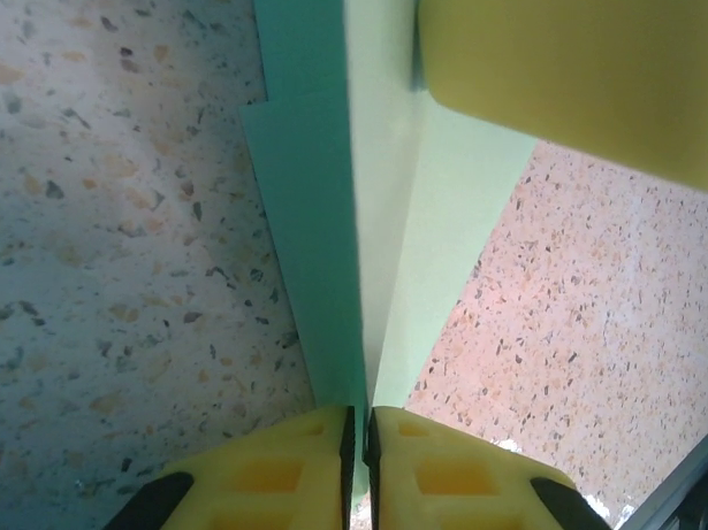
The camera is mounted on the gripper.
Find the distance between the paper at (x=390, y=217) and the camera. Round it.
4 inches
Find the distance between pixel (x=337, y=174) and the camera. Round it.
4 inches
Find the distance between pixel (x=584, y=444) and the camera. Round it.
7 inches
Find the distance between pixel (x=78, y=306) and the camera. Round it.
3 inches
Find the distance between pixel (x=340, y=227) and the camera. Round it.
4 inches
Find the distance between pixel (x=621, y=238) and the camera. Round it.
7 inches
